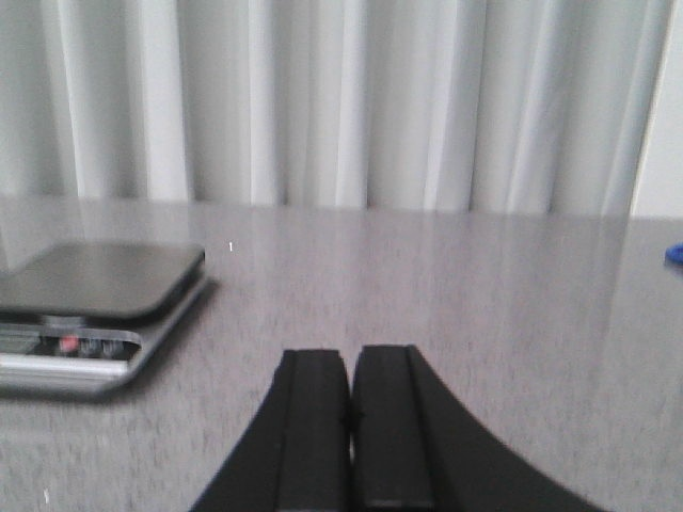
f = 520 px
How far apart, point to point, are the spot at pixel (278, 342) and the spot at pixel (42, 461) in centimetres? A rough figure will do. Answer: about 17cm
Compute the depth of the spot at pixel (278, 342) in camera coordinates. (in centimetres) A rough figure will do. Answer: about 40cm
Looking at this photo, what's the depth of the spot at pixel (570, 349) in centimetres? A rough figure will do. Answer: about 40cm
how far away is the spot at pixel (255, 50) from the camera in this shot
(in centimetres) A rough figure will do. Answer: about 73cm
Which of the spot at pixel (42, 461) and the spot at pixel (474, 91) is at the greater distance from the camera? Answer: the spot at pixel (474, 91)
